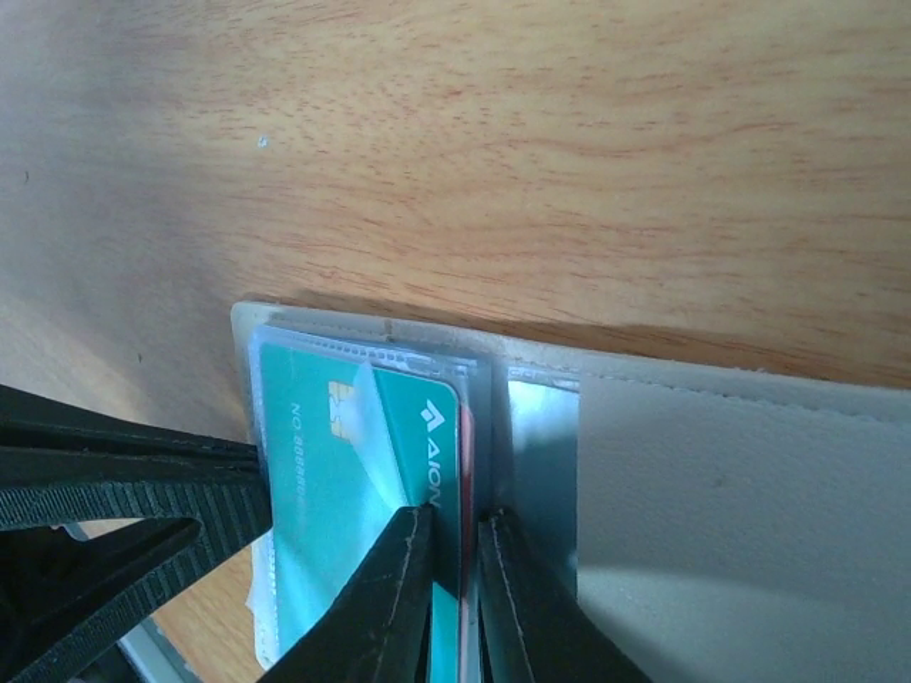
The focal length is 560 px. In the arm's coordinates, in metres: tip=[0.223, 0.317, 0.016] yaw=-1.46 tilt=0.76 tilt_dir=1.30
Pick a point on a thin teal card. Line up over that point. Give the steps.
Thin teal card: at (330, 512)
Where the gripper would land: (455, 535)
Offset right in the picture ≈ -0.032 m
Offset up in the picture ≈ -0.007 m (as if seen from straight overhead; perspective puts the point's pixel above the landing spot)
Picture right, in the arm's axes = (cos(yaw), sin(yaw)) = (cos(-1.46), sin(-1.46)) = (0.111, -0.994)
Picture up, in the arm's axes = (-sin(yaw), cos(yaw)) = (0.994, 0.111)
Move = offset right × picture right + offset up × picture up = -0.032 × (0.111, -0.994) + (-0.007) × (0.994, 0.111) = (-0.011, 0.031) m
Target = tip + move = (0.223, 0.317) + (-0.011, 0.031) = (0.212, 0.348) m
Length of the move = √((-0.011)² + 0.031²) = 0.033 m
Lined up before the move (within 0.02 m)? 0.033 ≥ 0.02, so no
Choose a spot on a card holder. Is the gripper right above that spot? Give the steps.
Card holder: at (742, 518)
Where the gripper would land: (455, 535)
Offset right in the picture ≈ 0.042 m
Offset up in the picture ≈ 0.015 m
Picture right, in the arm's axes = (cos(yaw), sin(yaw)) = (cos(-1.46), sin(-1.46)) = (0.111, -0.994)
Picture up, in the arm's axes = (-sin(yaw), cos(yaw)) = (0.994, 0.111)
Move = offset right × picture right + offset up × picture up = 0.042 × (0.111, -0.994) + 0.015 × (0.994, 0.111) = (0.020, -0.040) m
Target = tip + move = (0.223, 0.317) + (0.020, -0.040) = (0.243, 0.277) m
Length of the move = √(0.020² + (-0.040)²) = 0.045 m
Lined up (within 0.02 m)? 0.045 ≥ 0.02, so no
